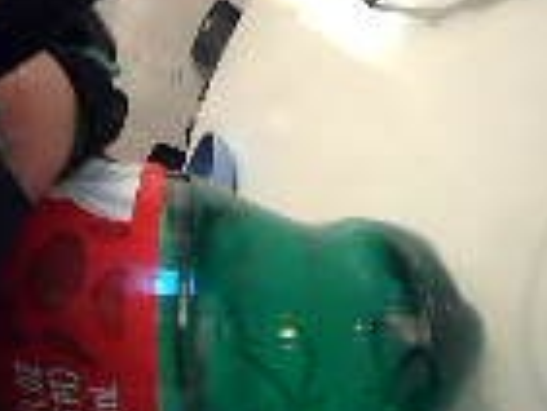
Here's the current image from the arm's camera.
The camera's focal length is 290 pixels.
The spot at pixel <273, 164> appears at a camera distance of twenty-seven centimetres.
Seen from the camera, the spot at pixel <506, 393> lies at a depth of six centimetres.
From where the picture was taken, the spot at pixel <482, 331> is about eight centimetres away.
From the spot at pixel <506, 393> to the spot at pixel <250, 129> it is thirty-four centimetres.
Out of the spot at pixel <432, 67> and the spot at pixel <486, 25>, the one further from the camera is the spot at pixel <432, 67>.
